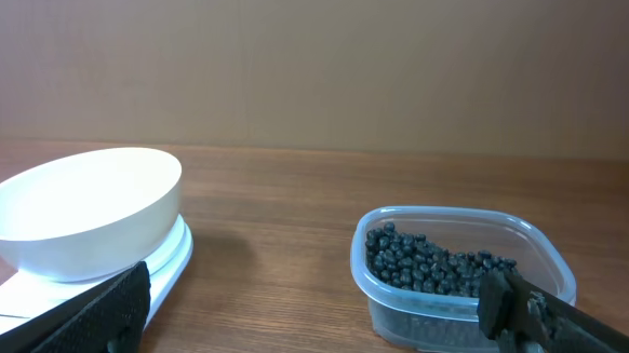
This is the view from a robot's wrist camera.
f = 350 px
(1) In this wrist camera shot, should the white bowl at pixel x=78, y=217 be moved to the right or to the left to line up with the gripper?
Solution: Right.
(2) Estimate from the photo: is the white scale at pixel x=27, y=295 more than 700 millimeters from the gripper's fingertips in a straight line?
Solution: No.
(3) The white scale at pixel x=27, y=295 is the goal: which vertical direction on screen gets the white bowl at pixel x=78, y=217 there?
Solution: Down.
(4) Does a forward move of 480 millimeters take the gripper's fingertips past the white bowl at pixel x=78, y=217?
Solution: Yes.
